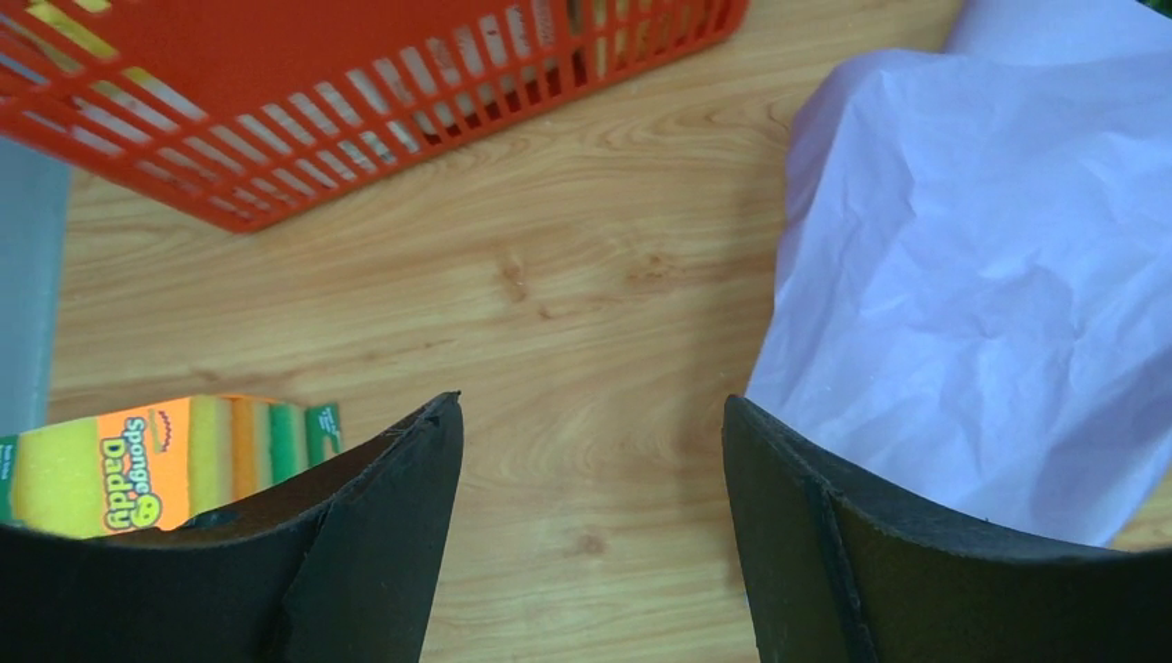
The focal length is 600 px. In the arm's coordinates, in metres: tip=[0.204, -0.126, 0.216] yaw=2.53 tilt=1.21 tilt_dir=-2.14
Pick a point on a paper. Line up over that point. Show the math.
Paper: at (966, 359)
Going straight down, the gripper lands at: (629, 479)
Gap right in the image ≈ 0.166 m
Gap up in the image ≈ 0.051 m
Image right, in the arm's axes = (cos(yaw), sin(yaw)) = (cos(2.53), sin(2.53)) = (-0.819, 0.574)
Image up, in the arm's axes = (-sin(yaw), cos(yaw)) = (-0.574, -0.819)
Move = gap right × image right + gap up × image up = 0.166 × (-0.819, 0.574) + 0.051 × (-0.574, -0.819) = (-0.165, 0.054) m
Goal = tip + move = (0.204, -0.126) + (-0.165, 0.054) = (0.039, -0.072) m
Length of the move = √((-0.165)² + 0.054²) = 0.174 m
Already lined up (within 0.02 m)? 0.174 ≥ 0.02, so no
